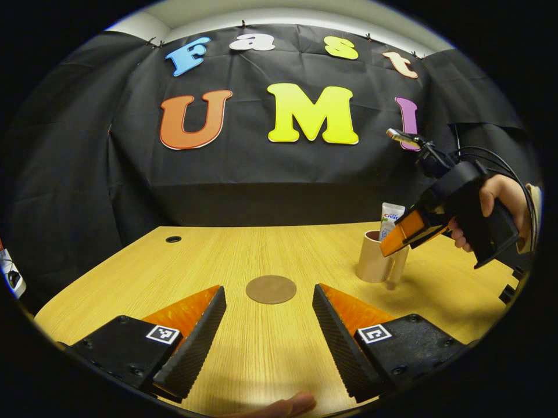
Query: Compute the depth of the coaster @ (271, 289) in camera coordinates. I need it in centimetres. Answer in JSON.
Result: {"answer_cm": 29.3}
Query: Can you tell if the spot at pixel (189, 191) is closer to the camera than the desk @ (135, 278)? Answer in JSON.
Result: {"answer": false}
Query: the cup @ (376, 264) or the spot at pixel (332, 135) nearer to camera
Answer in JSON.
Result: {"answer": "cup @ (376, 264)"}
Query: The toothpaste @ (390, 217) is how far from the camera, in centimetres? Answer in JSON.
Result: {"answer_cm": 27.5}
